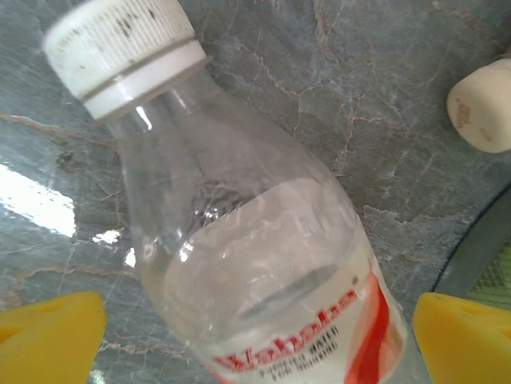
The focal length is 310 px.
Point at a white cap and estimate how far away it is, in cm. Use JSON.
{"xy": [480, 99], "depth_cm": 11.2}
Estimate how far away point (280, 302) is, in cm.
7.1
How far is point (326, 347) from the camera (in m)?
0.079
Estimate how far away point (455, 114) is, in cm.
12.7
